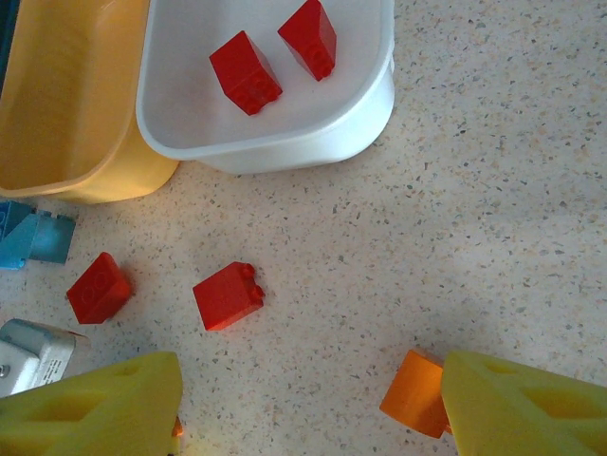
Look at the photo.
To centre the orange lego at (x=413, y=399) in view, should the wrist camera pan right or left?
right
If the orange lego at (x=413, y=399) were moved farther out on its current side of the gripper, which way would it go in the image, left or right?
right
